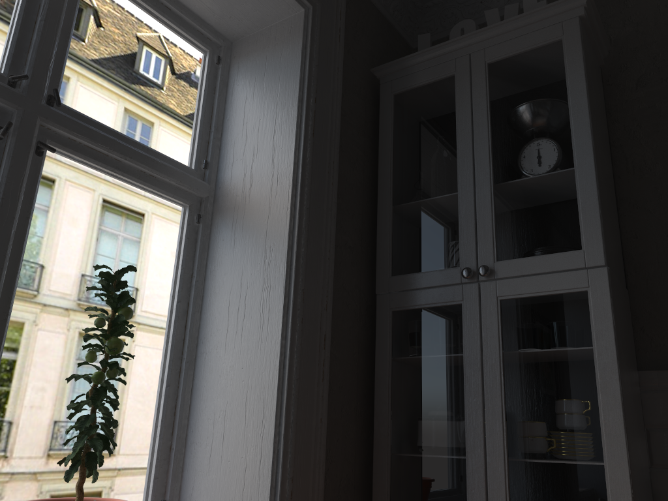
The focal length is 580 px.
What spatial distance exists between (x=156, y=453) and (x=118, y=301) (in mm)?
529

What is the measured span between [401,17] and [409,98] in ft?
2.30

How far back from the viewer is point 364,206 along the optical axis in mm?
2280

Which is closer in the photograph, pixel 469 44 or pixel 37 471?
pixel 469 44

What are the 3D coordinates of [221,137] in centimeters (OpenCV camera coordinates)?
(-52, -43, 218)

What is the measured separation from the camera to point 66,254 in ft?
17.6

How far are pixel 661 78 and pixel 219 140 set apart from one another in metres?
1.68

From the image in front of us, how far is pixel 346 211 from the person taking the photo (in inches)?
85.1

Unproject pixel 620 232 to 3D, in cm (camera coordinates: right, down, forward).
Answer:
(93, -6, 205)

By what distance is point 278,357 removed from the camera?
1.73 meters

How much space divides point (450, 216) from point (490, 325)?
43 cm

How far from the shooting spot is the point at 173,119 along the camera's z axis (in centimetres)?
672

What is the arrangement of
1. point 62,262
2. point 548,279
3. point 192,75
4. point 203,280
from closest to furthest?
point 548,279 < point 203,280 < point 62,262 < point 192,75

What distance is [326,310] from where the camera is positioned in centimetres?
191

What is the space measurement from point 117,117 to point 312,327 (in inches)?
202

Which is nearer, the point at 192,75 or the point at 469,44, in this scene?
the point at 469,44

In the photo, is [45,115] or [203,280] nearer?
[45,115]

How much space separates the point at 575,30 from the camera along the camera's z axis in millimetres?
1982

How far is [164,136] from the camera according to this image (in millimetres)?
6557

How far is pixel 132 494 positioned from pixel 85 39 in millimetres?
4559

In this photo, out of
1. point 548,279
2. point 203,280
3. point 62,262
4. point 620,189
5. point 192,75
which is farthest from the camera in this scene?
point 192,75

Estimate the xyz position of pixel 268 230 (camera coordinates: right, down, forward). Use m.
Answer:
(-0.30, -0.07, 1.90)

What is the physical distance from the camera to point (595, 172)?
5.93 feet
